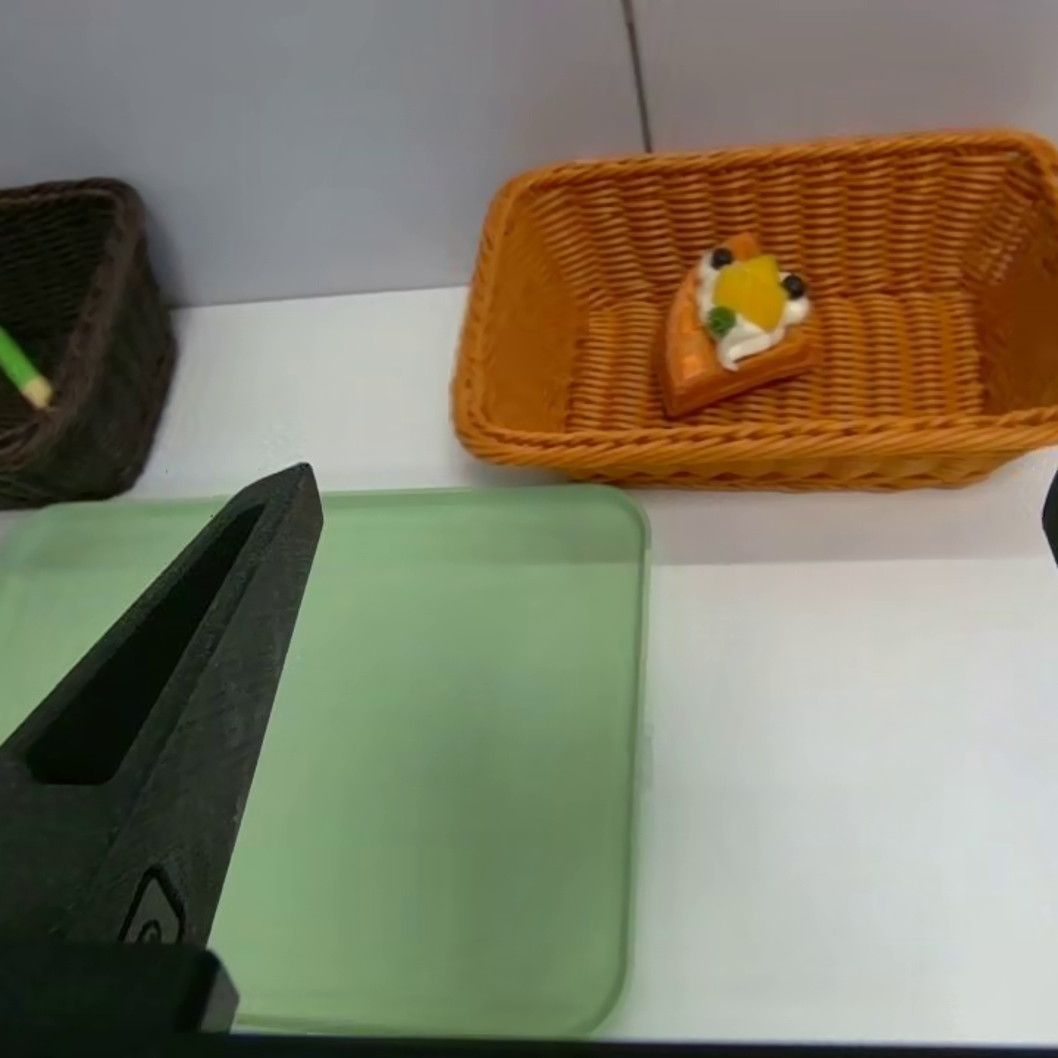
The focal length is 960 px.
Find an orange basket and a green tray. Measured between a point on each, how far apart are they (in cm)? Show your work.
Orange basket: pixel (925, 225), depth ≈ 51.2 cm
Green tray: pixel (422, 913), depth ≈ 41.6 cm
Offset across the image ≈ 41.8 cm
Depth offset = 51.2 - 41.6 = 9.6 cm
Distance = √(offset across the image² + depth offset²) = √(41.8² + 9.6²) = 42.9 cm
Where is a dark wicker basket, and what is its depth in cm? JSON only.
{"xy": [18, 259], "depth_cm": 59.2}
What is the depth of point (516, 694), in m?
0.461
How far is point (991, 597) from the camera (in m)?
0.448
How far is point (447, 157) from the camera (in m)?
0.529
